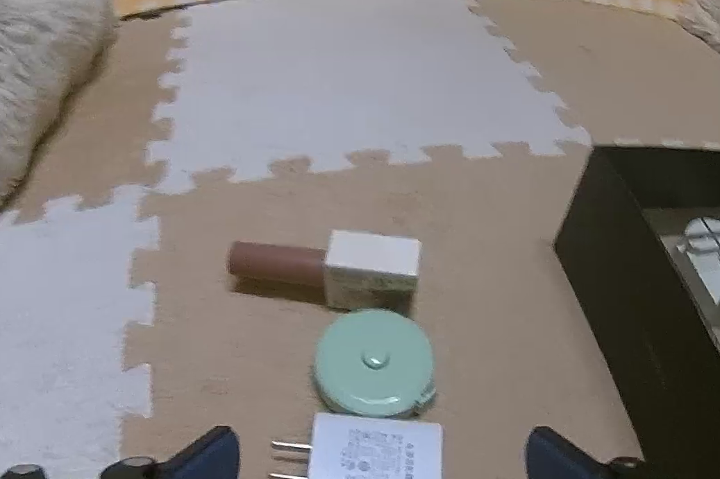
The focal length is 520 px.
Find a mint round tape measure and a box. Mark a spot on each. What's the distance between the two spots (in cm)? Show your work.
Mint round tape measure: pixel (375, 363), depth ≈ 20.8 cm
Box: pixel (675, 382), depth ≈ 17.8 cm
Difference across the image ≈ 11.7 cm
Depth difference = 20.8 - 17.8 = 3.0 cm
Total distance = √(difference across the image² + depth difference²) = √(11.7² + 3.0²) = 12.1 cm
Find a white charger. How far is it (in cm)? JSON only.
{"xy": [371, 469], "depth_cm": 17.3}
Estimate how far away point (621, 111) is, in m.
0.363
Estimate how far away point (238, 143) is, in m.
0.304
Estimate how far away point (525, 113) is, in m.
0.344
